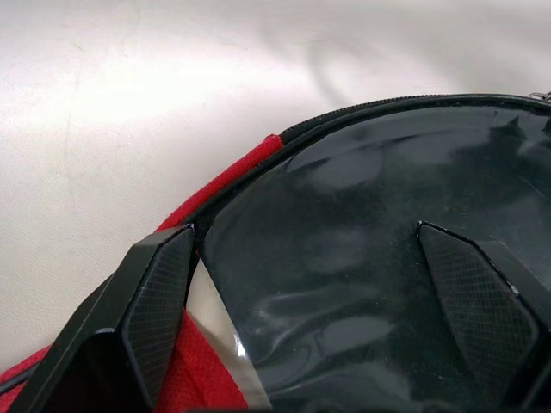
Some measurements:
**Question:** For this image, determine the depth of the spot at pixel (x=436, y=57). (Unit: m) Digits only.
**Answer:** 0.187

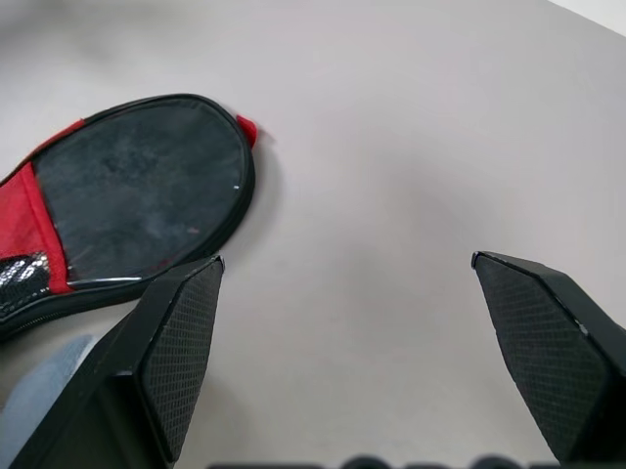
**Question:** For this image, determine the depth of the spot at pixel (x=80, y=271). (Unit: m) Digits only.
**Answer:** 0.256

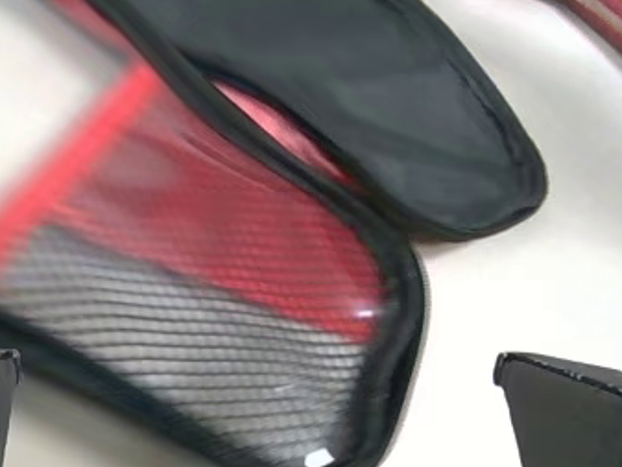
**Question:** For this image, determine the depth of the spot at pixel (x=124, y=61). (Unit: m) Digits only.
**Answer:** 0.271

